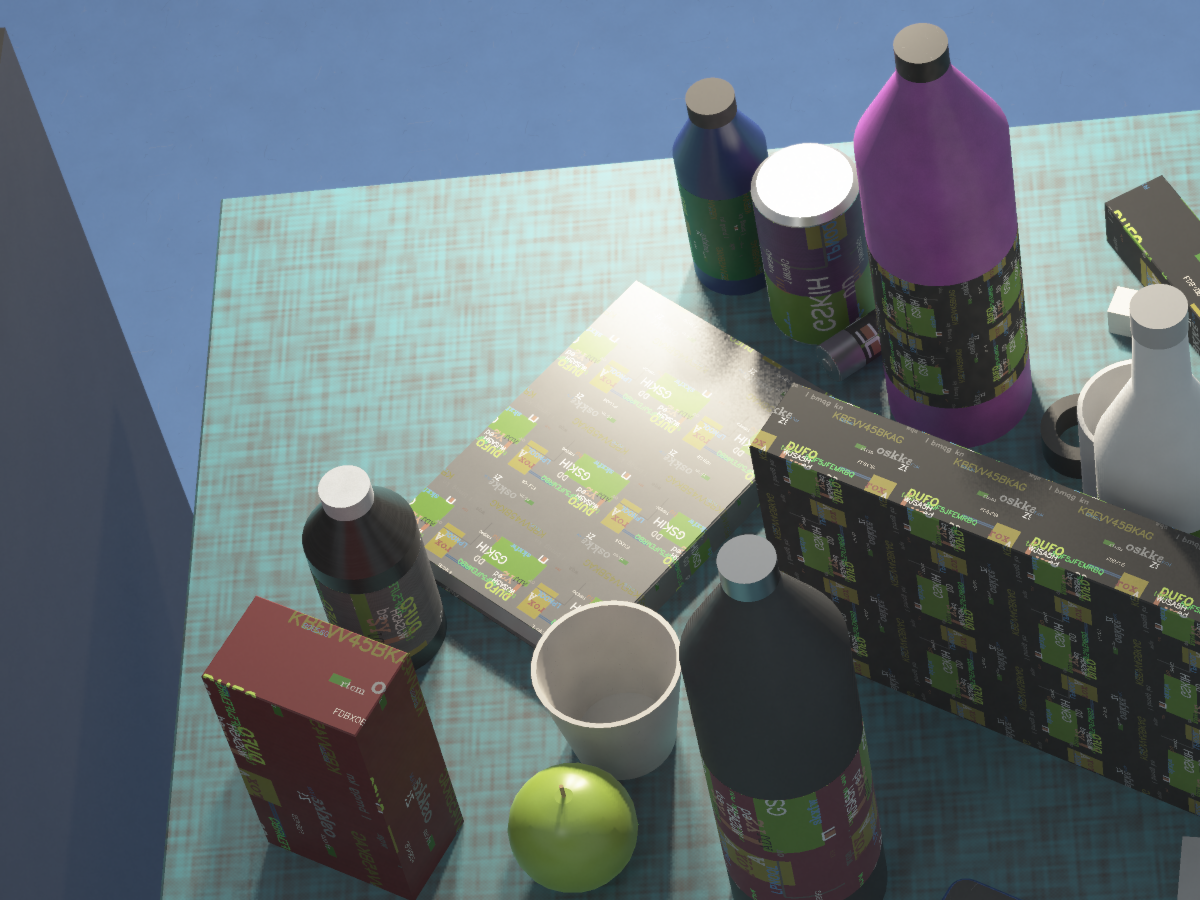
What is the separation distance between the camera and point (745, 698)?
76.53 inches

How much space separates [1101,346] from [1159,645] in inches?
14.40

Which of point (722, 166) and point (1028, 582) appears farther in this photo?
point (722, 166)

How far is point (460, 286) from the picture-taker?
2456 millimetres

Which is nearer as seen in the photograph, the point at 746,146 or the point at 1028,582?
the point at 1028,582

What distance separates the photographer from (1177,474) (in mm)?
2044

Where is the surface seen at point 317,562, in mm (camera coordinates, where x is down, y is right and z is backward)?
(65, -162, -2208)

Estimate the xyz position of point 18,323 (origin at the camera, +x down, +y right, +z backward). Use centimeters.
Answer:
(-7.9, -36.2, -239.4)

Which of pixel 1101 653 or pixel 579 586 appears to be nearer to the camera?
pixel 1101 653

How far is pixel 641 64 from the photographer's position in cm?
375.4

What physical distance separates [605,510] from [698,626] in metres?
0.351

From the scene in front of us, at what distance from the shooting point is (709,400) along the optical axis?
233.9cm

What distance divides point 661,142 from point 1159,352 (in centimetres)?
173.1

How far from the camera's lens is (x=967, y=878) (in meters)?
2.135

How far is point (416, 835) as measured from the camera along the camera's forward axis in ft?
7.079

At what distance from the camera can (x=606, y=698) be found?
7.365 feet

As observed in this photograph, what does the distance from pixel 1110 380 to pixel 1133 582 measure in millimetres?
237
